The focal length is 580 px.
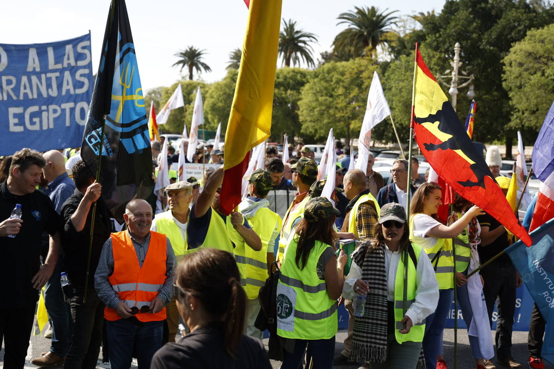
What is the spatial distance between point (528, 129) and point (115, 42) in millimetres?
32393

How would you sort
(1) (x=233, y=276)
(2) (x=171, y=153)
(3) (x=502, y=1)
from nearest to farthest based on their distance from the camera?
(1) (x=233, y=276) → (2) (x=171, y=153) → (3) (x=502, y=1)

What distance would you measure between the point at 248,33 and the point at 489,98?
32175mm

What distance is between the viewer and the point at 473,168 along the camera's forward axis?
4652 millimetres

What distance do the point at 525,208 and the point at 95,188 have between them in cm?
778

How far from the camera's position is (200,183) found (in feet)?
27.9

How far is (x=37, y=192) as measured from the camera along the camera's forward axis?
455cm

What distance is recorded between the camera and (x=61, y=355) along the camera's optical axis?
5457 mm

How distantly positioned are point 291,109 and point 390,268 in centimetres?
4709

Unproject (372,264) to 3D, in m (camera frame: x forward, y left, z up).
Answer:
(4.20, -0.70, -0.58)

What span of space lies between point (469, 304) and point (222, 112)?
165 ft

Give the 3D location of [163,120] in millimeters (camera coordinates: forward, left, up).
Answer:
(14070, 2771, 1565)

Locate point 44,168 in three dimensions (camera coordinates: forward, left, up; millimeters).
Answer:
(5738, 2302, 158)

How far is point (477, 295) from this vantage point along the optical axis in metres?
5.48

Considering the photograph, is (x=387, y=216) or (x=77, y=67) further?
(x=77, y=67)

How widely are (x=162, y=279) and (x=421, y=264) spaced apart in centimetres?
189

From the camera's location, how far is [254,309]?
211 inches

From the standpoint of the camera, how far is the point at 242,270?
500 cm

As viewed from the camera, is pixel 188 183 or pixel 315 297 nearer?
pixel 315 297

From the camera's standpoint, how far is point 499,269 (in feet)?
19.2

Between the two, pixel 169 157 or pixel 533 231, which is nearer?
pixel 533 231

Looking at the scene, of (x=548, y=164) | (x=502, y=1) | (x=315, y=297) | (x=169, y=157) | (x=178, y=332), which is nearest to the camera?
(x=315, y=297)

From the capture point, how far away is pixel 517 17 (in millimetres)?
32344
